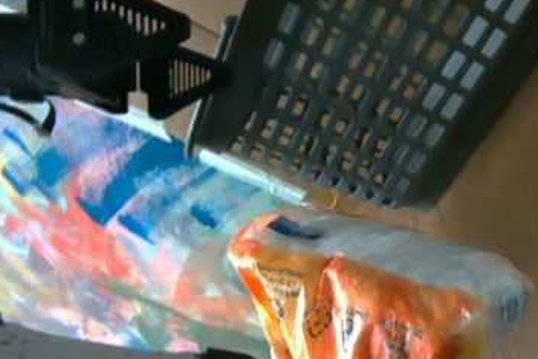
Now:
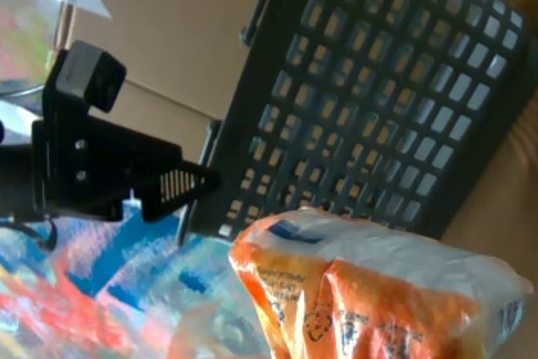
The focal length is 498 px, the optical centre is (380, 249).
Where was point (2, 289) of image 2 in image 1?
[13, 211]
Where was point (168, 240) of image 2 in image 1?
[181, 171]
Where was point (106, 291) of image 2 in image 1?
[116, 220]
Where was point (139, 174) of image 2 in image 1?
[145, 45]
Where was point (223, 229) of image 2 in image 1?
[235, 146]
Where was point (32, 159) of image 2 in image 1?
[27, 21]
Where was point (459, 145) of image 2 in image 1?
[491, 64]
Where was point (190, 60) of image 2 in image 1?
out of view
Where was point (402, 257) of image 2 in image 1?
moved
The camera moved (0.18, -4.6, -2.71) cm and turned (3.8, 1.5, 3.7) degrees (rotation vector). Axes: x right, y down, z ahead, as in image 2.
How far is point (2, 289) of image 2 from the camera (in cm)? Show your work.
Match in image 1: (13, 211)
Lens distortion: too large to triangulate
Estimated depth ≈ 104.6 cm
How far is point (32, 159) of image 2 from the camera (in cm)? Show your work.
Match in image 1: (27, 21)
Lens distortion: too large to triangulate
Estimated depth ≈ 34.4 cm
